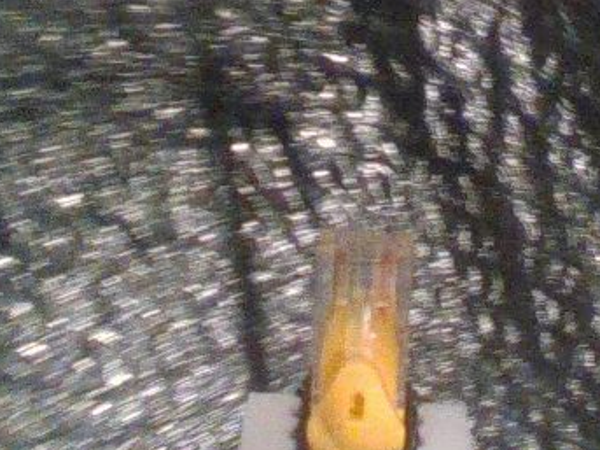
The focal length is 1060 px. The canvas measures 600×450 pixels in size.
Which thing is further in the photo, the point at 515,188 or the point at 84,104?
the point at 515,188

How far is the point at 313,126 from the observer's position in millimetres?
228

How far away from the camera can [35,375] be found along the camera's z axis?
0.241 metres

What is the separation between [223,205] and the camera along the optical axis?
0.232m

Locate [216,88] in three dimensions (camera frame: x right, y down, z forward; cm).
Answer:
(-1.7, -2.8, 21.9)

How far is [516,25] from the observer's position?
0.228m

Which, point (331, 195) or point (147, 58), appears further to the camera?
point (331, 195)

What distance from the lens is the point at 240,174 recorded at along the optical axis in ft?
0.752

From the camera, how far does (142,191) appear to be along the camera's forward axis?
0.743 feet

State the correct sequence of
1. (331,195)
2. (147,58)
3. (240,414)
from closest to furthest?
1. (147,58)
2. (331,195)
3. (240,414)

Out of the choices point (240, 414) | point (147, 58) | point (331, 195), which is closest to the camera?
point (147, 58)

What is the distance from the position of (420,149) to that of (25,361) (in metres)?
0.098

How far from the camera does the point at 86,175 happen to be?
0.222 m

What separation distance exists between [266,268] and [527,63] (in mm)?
74

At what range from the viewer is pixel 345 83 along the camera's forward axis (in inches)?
8.85

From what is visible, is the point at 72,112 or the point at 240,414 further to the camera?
the point at 240,414

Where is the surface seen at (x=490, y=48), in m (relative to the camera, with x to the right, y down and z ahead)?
(0.041, -0.038, 0.229)

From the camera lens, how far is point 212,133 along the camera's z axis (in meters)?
0.224

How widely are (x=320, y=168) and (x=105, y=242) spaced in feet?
0.159

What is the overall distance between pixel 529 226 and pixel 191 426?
9.3cm

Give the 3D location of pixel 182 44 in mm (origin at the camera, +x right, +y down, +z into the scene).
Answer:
(-23, -36, 213)

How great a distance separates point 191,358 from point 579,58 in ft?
0.366

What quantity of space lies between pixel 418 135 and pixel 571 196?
0.147 ft
